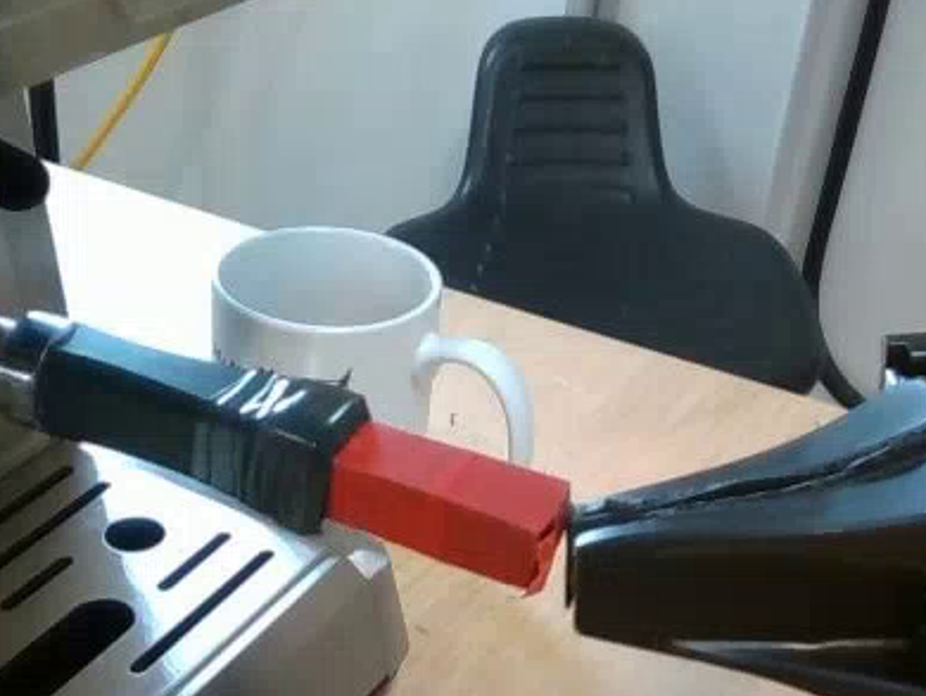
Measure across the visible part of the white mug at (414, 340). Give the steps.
Real size ≈ 11.7 cm
Endpoints: (219, 265), (522, 382)
Size in pixels = √((522 - 219)² + (382 - 265)²) = 325 px
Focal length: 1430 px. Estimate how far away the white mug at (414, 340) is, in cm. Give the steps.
Depth = focal length × real size / size in pixels = 1430 × 11.7 / 325 = 51.5 cm
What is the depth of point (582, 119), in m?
1.179
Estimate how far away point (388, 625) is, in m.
0.447
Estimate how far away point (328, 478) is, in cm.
29.0
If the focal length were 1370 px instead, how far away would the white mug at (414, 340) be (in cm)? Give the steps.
Depth = focal length × real size / size in pixels = 1370 × 11.7 / 325 = 49.3 cm
